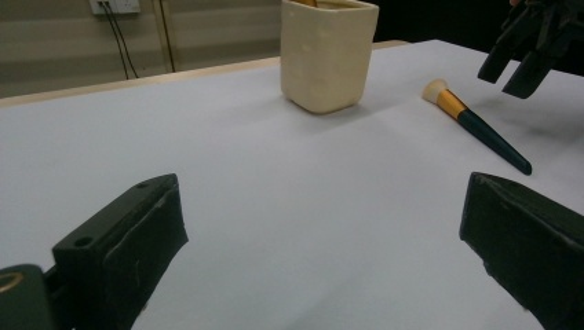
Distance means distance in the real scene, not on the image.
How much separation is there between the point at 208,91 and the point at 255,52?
137.4 centimetres

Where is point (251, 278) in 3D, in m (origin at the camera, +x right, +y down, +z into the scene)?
(-0.024, 0.065, 0.172)

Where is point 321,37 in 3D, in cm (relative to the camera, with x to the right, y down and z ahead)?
(2.8, -12.1, 28.3)

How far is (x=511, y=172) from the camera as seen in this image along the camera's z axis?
10.50 inches

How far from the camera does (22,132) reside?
28.5 centimetres

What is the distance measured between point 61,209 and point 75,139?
0.325ft

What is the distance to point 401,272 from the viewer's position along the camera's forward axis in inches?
7.04

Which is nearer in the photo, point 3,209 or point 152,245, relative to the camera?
point 152,245

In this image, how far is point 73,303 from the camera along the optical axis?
0.191 feet

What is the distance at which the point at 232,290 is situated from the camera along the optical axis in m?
0.17

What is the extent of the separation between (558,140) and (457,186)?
0.555 ft

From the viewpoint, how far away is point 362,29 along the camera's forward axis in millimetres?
298

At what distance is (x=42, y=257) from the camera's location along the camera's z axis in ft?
0.58

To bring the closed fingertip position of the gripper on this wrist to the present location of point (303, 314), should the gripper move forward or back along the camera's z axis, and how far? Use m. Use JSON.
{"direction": "forward", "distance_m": 0.043}

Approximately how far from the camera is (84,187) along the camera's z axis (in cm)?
22.8

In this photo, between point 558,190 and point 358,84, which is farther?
point 358,84

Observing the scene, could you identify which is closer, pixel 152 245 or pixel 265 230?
pixel 152 245

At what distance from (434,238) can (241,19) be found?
156.1cm

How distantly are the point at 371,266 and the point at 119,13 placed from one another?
1.42 m

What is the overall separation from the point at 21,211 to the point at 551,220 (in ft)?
0.93

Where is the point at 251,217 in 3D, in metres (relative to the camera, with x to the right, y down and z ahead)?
(-0.029, 0.037, 0.210)

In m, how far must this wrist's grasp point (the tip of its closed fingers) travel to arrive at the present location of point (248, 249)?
0.10

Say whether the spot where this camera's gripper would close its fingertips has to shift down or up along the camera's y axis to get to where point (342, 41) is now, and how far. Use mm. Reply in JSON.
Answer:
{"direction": "up", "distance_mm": 128}

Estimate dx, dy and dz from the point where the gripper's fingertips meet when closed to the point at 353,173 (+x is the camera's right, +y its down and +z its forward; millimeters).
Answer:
(42, 0, 141)

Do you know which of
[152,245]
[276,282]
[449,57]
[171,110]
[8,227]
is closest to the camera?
[152,245]

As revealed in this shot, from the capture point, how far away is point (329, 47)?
28.8cm

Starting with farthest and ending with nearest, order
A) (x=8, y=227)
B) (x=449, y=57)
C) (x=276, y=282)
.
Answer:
(x=449, y=57) → (x=8, y=227) → (x=276, y=282)
